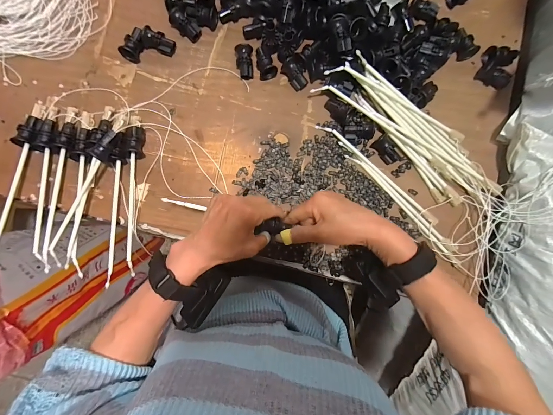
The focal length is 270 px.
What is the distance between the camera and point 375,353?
29.91 inches

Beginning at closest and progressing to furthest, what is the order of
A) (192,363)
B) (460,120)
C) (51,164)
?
(192,363), (51,164), (460,120)

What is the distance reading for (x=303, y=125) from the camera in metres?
0.439

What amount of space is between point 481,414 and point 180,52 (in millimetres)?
588

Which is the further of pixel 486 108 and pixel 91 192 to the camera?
pixel 486 108

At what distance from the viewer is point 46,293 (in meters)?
0.598

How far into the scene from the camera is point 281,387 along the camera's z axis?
0.693 feet

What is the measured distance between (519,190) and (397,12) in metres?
0.342

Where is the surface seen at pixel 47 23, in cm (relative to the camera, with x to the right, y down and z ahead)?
(-36.3, -29.2, 42.1)

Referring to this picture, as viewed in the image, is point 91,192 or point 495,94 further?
point 495,94

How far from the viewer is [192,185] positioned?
42.3 cm

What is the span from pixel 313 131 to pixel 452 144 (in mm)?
222

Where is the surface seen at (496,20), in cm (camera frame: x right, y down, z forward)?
(37.8, -32.1, 45.6)

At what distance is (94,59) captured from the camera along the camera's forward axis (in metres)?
0.429

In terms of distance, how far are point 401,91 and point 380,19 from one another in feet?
0.433

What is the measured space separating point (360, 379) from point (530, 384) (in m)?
0.185

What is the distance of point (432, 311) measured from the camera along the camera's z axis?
0.957 feet

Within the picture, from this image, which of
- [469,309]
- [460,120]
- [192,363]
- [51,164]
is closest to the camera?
[192,363]

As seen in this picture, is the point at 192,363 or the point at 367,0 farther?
the point at 367,0

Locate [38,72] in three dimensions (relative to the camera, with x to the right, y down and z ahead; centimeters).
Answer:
(-37.8, -21.5, 42.1)

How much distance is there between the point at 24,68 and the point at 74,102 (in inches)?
3.63

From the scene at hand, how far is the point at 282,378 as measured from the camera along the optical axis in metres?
0.221

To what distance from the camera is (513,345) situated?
416mm
